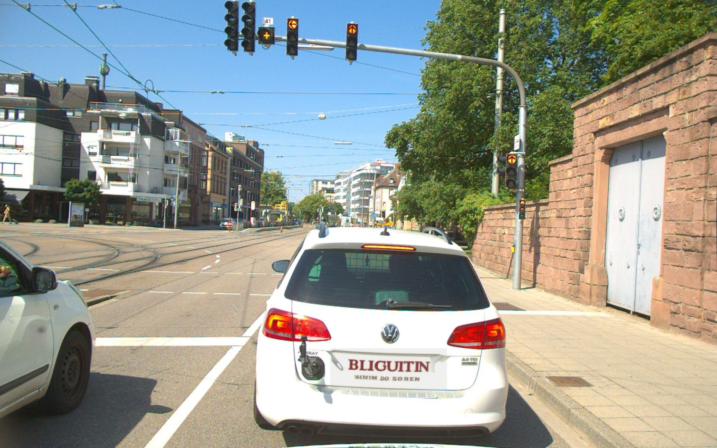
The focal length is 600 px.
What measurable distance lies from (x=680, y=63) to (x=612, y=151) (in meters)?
2.90

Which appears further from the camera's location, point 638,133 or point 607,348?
point 638,133

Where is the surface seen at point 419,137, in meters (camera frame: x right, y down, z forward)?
(2.40, -3.45, 26.37)

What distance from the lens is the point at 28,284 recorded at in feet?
13.7

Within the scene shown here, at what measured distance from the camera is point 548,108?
20.3 meters

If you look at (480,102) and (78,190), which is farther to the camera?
(78,190)

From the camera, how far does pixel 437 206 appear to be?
3862 centimetres

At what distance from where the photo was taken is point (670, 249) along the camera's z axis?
29.0ft

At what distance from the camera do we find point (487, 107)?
24.5 meters

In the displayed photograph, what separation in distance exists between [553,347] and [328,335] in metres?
4.44

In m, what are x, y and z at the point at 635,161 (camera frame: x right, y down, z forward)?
(4.80, -0.99, 10.68)

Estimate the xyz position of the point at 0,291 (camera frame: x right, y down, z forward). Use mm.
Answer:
(-2239, 414, 3714)

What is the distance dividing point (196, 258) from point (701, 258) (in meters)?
18.7

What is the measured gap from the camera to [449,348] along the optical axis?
3543mm

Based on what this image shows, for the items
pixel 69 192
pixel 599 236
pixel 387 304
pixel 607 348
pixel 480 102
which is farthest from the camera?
pixel 69 192

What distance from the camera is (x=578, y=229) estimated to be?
12398mm

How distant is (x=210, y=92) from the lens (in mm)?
20652

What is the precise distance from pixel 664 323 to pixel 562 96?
56.3 feet

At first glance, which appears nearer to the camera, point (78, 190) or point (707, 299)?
point (707, 299)

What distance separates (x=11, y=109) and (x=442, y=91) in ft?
179

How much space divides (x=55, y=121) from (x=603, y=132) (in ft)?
226

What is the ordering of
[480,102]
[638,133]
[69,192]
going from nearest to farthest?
[638,133], [480,102], [69,192]

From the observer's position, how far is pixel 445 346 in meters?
3.58
